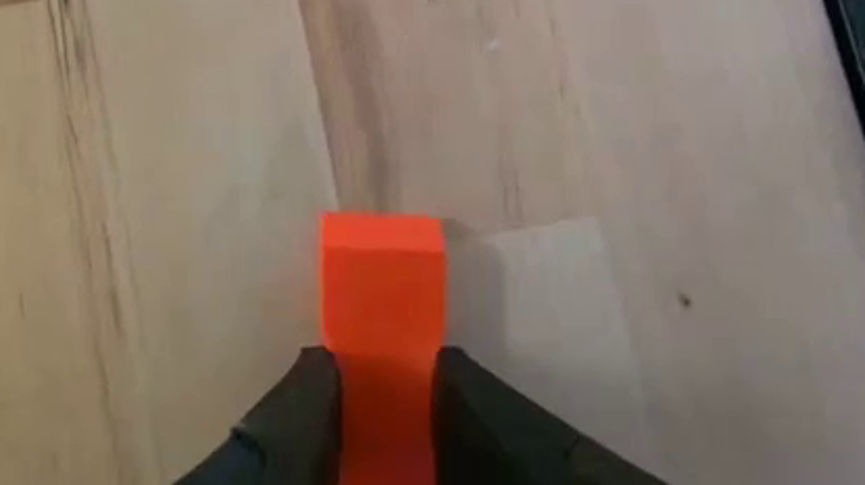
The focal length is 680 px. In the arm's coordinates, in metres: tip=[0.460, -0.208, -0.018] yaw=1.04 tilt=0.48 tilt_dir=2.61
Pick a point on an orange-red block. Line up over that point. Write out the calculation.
Orange-red block: pixel (380, 292)
Where the gripper would land: (396, 383)
Offset right in the image: about -0.003 m
Offset up in the image: about 0.013 m
Image right, in the arm's axes = (cos(yaw), sin(yaw)) = (cos(1.04), sin(1.04)) = (0.506, 0.862)
Image up, in the arm's axes = (-sin(yaw), cos(yaw)) = (-0.862, 0.506)
Move = offset right * image right + offset up * image up = -0.003 * (0.506, 0.862) + 0.013 * (-0.862, 0.506) = (-0.013, 0.004) m
Target = tip + move = (0.460, -0.208) + (-0.013, 0.004) = (0.447, -0.204) m
Distance to move = sqrt((-0.013)^2 + 0.004^2) = 0.014 m
Already lined up (within 0.02 m)? 0.014 < 0.02, so yes
